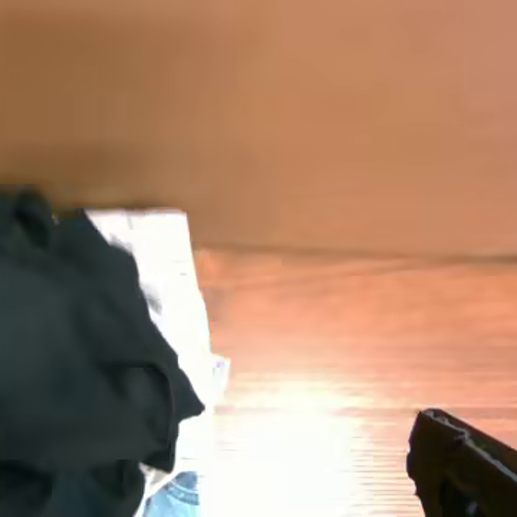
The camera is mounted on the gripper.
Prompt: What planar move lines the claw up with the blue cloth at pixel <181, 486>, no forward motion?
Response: Left: 0.7 centimetres, down: 23.6 centimetres.

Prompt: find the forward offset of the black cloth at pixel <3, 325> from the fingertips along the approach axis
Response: 17.1 centimetres.

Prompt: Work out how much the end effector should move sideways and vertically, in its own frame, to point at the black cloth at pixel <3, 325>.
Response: Left: 11.6 centimetres, down: 9.2 centimetres.

